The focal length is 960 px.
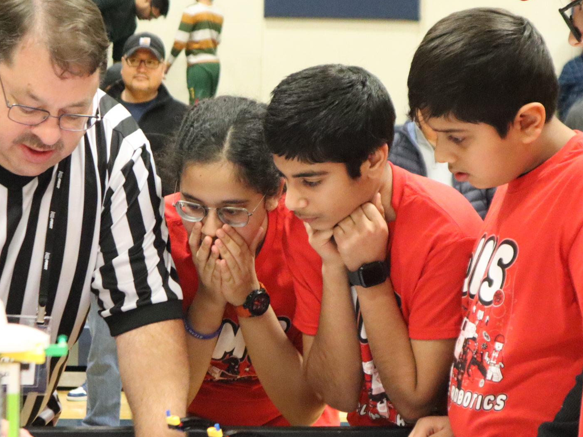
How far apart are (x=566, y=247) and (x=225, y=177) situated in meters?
0.71

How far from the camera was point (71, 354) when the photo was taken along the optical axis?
450 centimetres

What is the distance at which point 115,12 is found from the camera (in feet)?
22.8

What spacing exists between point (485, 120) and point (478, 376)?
43cm

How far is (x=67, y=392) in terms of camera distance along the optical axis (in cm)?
528

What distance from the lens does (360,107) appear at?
1.80 metres

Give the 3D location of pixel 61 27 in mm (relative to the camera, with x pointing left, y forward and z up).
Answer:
(401, 1671, 334)

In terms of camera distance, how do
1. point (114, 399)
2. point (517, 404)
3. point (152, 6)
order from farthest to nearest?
1. point (152, 6)
2. point (114, 399)
3. point (517, 404)

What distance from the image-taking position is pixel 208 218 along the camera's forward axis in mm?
1954

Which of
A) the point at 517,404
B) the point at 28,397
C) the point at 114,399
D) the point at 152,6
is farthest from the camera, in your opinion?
the point at 152,6

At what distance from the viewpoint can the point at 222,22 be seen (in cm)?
775

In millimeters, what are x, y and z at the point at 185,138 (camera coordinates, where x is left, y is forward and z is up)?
(226, 2041, 171)

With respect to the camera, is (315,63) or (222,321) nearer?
(222,321)

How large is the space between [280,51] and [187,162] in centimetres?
626

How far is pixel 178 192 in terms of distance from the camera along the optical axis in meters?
2.14

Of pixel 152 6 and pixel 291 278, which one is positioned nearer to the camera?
pixel 291 278

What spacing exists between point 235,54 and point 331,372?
6422mm

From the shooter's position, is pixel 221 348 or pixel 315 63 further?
pixel 315 63

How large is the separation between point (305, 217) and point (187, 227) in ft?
1.26

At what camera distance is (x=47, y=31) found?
1669 mm

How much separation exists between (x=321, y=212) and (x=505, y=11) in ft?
1.64

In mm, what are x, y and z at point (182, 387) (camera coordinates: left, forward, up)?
(209, 1835, -324)

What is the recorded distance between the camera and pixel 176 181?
2.14 m
